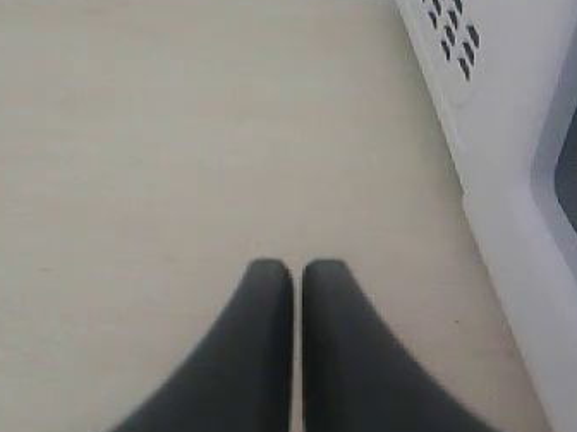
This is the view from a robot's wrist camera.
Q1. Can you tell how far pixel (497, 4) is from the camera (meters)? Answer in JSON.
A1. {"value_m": 0.403}

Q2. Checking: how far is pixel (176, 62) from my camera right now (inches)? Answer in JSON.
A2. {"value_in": 22.1}

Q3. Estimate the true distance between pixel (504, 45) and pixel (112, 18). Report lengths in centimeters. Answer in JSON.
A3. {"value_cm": 31.8}

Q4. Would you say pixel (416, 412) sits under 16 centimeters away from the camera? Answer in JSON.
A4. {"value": true}

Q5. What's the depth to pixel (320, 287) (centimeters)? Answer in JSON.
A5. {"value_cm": 10.5}

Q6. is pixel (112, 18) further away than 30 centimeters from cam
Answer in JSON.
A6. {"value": true}

